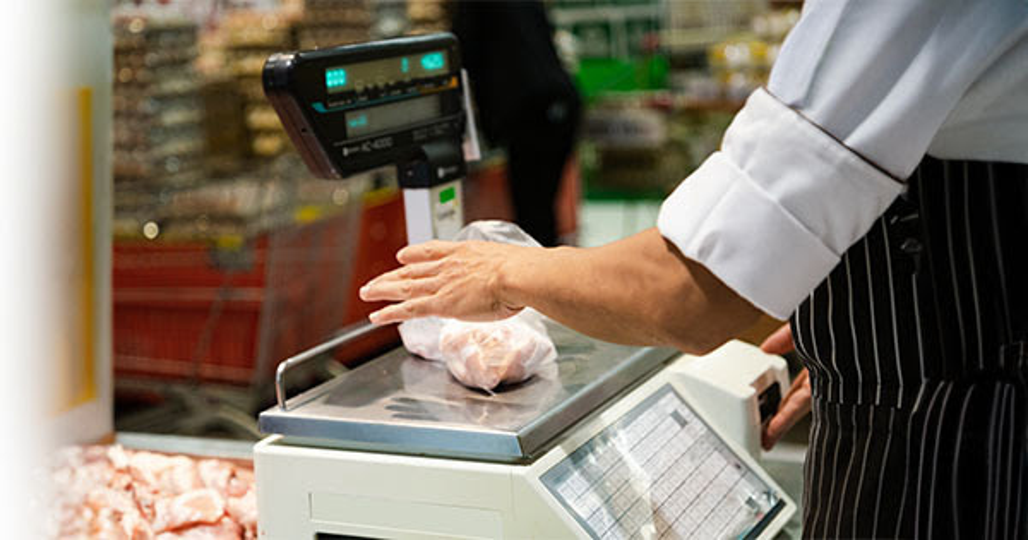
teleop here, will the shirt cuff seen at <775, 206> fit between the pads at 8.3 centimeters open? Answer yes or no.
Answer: no
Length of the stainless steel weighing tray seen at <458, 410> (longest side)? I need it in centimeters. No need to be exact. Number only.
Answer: 41
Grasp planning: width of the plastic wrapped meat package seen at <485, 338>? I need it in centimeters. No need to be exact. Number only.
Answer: 16
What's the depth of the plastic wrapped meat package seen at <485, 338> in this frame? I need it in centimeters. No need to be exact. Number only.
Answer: 198
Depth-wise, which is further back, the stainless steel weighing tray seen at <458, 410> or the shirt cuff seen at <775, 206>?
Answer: stainless steel weighing tray
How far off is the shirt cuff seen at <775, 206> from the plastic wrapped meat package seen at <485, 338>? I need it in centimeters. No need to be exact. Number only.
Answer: 50
